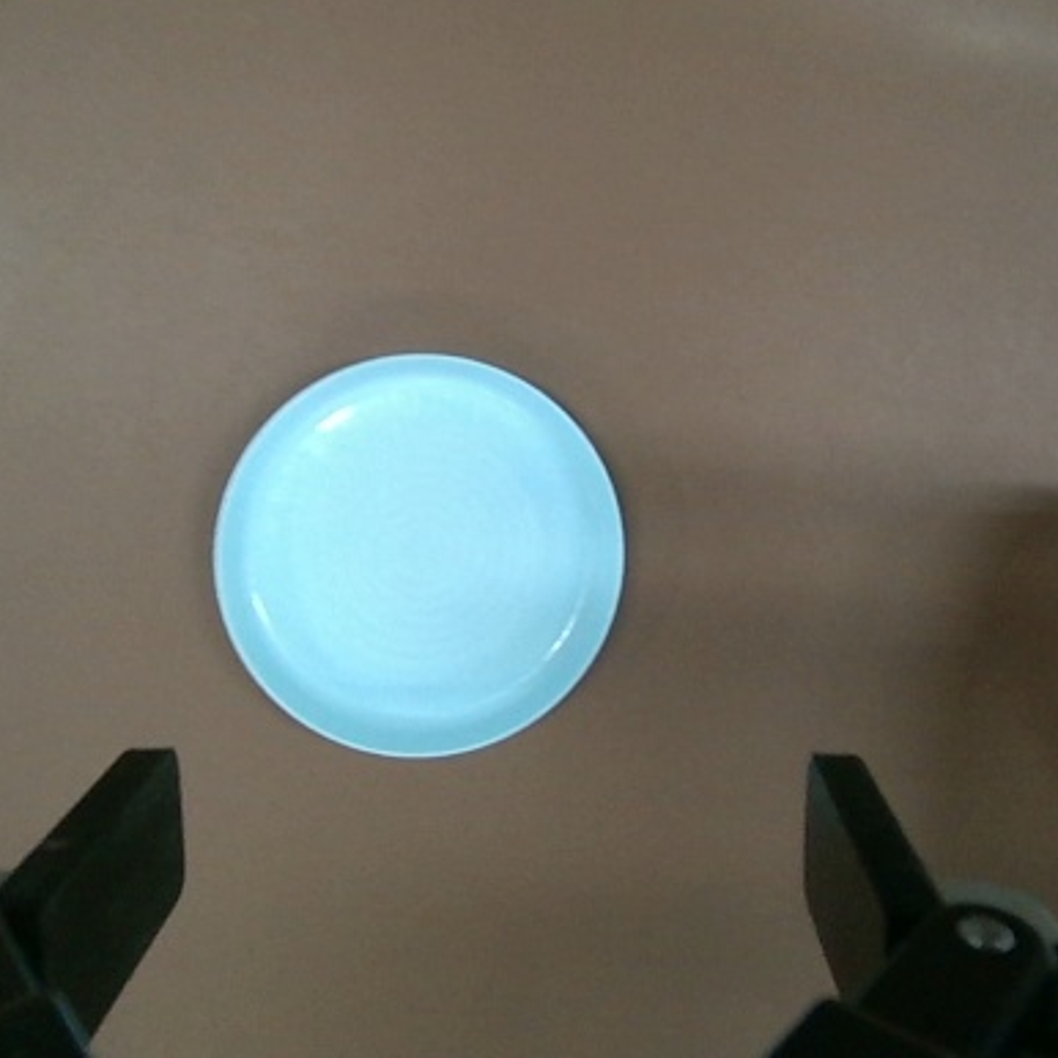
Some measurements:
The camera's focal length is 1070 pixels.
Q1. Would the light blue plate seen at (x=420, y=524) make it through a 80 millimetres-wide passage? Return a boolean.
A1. false

